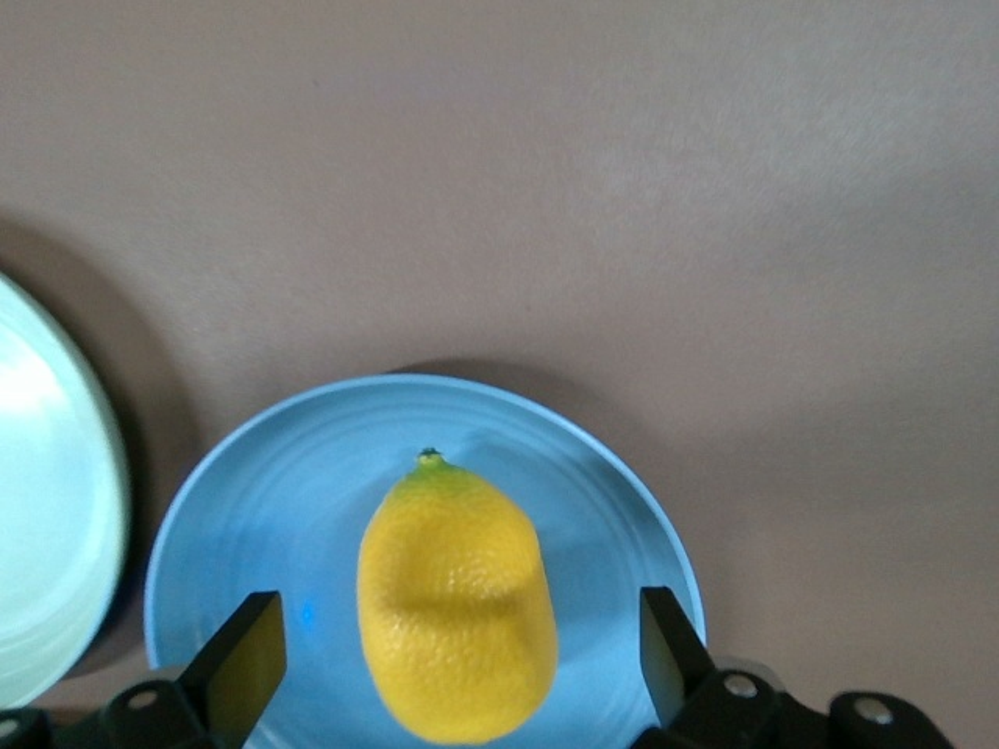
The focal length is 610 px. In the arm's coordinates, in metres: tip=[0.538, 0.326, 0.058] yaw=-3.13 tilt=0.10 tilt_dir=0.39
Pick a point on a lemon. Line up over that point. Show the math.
Lemon: pixel (458, 604)
Spot straight below the gripper: (464, 594)
Gap right in the picture ~ -0.001 m
Gap up in the picture ~ -0.003 m
Picture right, in the arm's axes = (cos(yaw), sin(yaw)) = (cos(-3.13), sin(-3.13)) = (-1.000, -0.012)
Picture up, in the arm's axes = (-sin(yaw), cos(yaw)) = (0.012, -1.000)
Move = gap right * picture right + gap up * picture up = -0.001 * (-1.000, -0.012) + (-0.003) * (0.012, -1.000) = (0.001, 0.003) m
New position = tip + move = (0.538, 0.326) + (0.001, 0.003) = (0.539, 0.329) m
Distance to move = sqrt(0.001**2 + 0.003**2) = 0.003 m
Lined up already (within 0.02 m)? 0.003 < 0.02, so yes
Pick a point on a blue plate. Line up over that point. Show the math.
Blue plate: pixel (250, 515)
Spot straight below the gripper: (464, 594)
Gap right in the picture ~ -0.083 m
Gap up in the picture ~ 0.003 m
Picture right, in the arm's axes = (cos(yaw), sin(yaw)) = (cos(-3.13), sin(-3.13)) = (-1.000, -0.012)
Picture up, in the arm's axes = (-sin(yaw), cos(yaw)) = (0.012, -1.000)
Move = gap right * picture right + gap up * picture up = -0.083 * (-1.000, -0.012) + 0.003 * (0.012, -1.000) = (0.083, -0.002) m
New position = tip + move = (0.538, 0.326) + (0.083, -0.002) = (0.621, 0.324) m
Distance to move = sqrt(0.083**2 + (-0.002)**2) = 0.083 m
Lined up already (within 0.02 m)? 0.083 >= 0.02, so no
